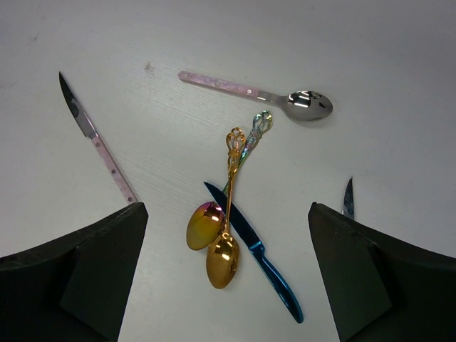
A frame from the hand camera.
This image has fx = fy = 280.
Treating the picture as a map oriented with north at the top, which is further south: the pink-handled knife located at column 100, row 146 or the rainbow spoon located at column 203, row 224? the rainbow spoon
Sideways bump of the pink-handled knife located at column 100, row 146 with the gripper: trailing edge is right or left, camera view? right
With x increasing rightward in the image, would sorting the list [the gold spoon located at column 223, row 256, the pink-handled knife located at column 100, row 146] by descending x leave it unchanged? yes
